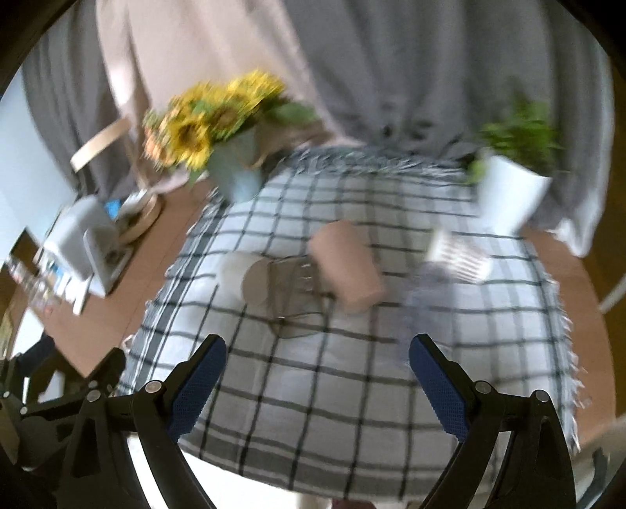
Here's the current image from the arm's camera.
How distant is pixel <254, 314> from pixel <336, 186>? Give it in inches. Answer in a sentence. I get 13 in.
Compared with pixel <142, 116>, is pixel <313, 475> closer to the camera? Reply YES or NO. YES
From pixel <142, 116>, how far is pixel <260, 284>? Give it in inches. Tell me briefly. Close to 25 in.
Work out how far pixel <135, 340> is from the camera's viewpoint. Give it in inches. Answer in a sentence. Its depth is about 12 in.
